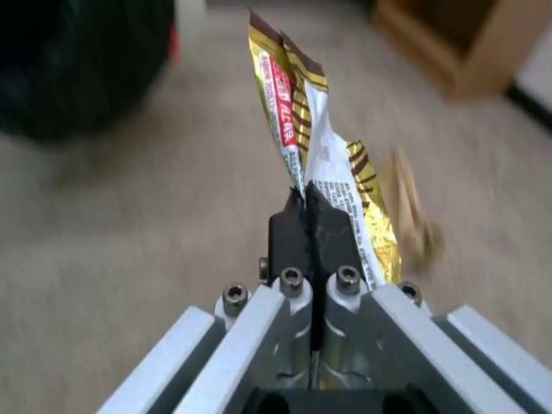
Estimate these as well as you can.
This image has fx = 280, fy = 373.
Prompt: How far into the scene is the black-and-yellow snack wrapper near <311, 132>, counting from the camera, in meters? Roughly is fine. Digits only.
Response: 0.15

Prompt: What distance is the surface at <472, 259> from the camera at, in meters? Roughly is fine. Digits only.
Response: 0.50

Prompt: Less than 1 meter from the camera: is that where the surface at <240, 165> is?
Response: Yes

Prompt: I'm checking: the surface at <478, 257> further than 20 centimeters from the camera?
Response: Yes

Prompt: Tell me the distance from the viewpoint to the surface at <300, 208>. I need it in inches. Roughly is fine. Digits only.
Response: 5

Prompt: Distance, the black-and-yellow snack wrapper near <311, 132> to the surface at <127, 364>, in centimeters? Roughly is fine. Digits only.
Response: 27

